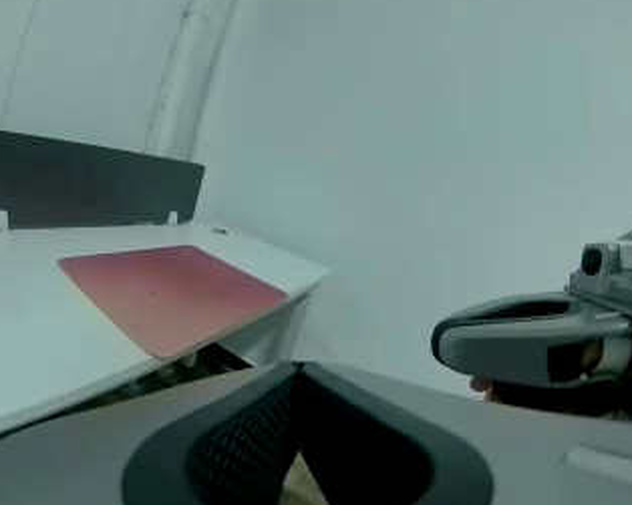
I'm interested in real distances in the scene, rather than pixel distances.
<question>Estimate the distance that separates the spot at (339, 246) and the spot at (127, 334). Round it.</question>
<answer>About 85 centimeters, straight-line.</answer>
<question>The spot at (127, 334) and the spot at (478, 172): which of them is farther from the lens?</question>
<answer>The spot at (478, 172) is deeper.</answer>
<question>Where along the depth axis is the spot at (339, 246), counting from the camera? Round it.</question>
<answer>Maybe 118 centimeters.</answer>
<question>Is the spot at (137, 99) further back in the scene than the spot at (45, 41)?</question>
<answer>Yes.</answer>
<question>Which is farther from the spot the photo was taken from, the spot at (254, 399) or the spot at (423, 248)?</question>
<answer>Farther: the spot at (423, 248)</answer>
